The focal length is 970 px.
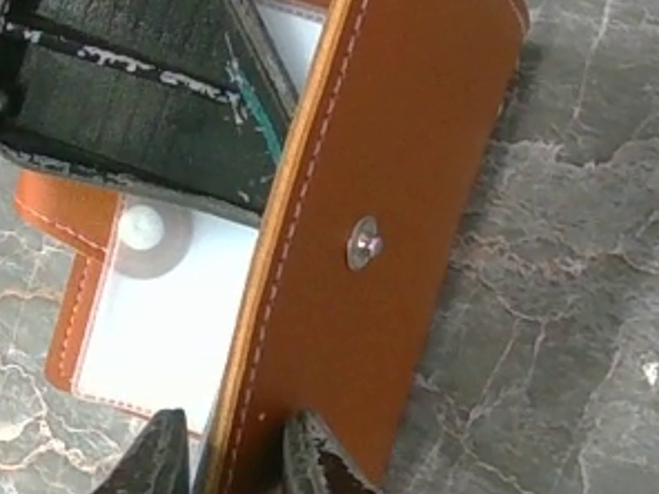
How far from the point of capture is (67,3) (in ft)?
0.58

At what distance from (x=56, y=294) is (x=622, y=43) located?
152 millimetres

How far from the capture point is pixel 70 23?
179mm

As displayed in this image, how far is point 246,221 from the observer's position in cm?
19.2

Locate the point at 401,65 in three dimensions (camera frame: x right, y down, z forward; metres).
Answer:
(0.010, -0.027, 0.147)

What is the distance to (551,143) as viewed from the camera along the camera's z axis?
0.20 m

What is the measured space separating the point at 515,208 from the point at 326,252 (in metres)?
0.07

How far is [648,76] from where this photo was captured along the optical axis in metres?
0.20

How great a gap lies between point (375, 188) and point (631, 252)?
0.06 metres

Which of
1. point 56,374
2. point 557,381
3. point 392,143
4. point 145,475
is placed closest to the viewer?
point 145,475

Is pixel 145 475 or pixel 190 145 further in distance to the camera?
pixel 190 145

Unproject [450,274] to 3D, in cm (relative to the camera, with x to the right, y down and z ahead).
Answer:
(2.5, 0.6, 20.5)

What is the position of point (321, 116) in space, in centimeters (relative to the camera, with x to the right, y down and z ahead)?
(-0.1, -1.7, 13.3)

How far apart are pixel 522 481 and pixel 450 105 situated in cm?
7.5

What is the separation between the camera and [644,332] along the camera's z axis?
185 mm

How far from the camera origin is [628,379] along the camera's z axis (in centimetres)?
18.4

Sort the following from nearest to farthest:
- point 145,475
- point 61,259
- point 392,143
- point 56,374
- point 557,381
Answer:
point 145,475 < point 392,143 < point 557,381 < point 56,374 < point 61,259

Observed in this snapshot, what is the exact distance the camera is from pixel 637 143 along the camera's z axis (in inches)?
7.62

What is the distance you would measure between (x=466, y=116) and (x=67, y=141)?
0.08m

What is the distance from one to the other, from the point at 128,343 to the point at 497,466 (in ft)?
0.27

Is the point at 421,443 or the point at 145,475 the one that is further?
the point at 421,443

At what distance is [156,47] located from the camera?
0.603ft

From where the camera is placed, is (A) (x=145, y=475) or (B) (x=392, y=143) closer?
(A) (x=145, y=475)
